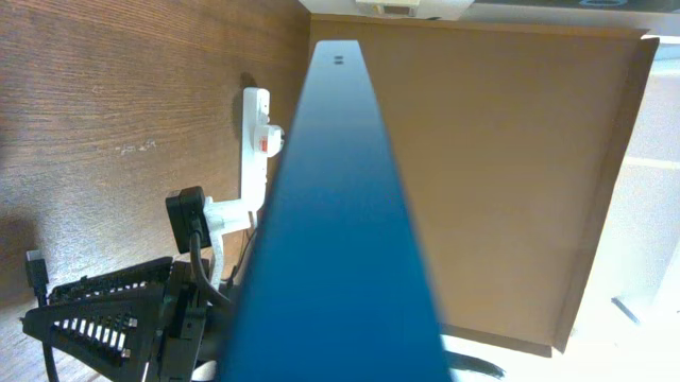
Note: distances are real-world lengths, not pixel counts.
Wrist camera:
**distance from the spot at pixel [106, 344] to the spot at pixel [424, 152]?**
80.0 cm.

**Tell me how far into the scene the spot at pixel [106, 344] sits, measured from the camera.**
22.4 cm.

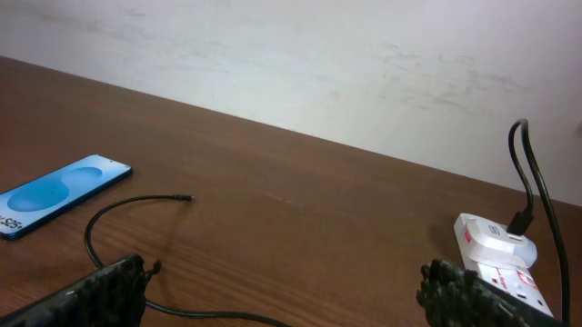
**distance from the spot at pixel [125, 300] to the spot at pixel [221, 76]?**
60.6 cm.

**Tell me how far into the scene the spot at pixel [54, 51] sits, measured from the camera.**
72.6 cm.

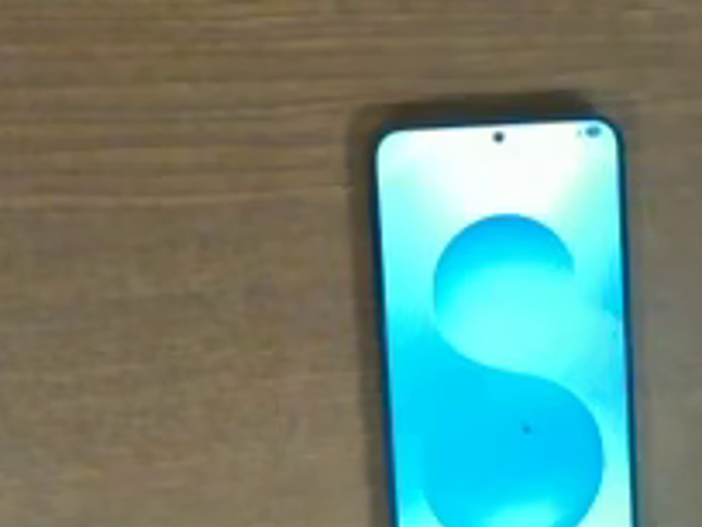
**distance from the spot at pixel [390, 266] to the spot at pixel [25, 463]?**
11.7 cm.

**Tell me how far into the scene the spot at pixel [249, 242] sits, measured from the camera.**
33.0 cm.

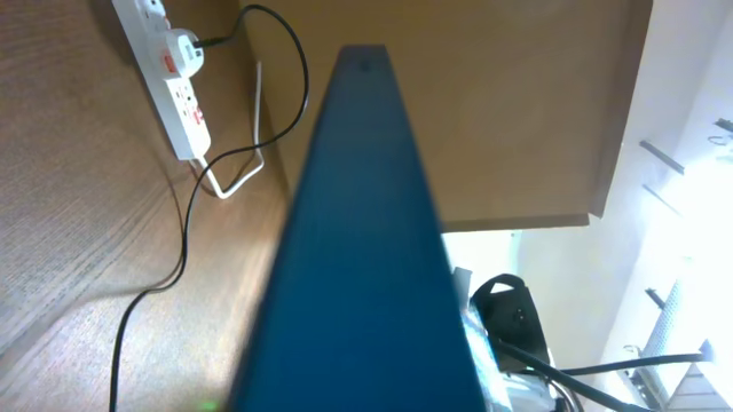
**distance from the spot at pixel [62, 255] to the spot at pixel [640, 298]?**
396.5 cm.

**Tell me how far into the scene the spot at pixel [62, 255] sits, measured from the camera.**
29.6 cm.

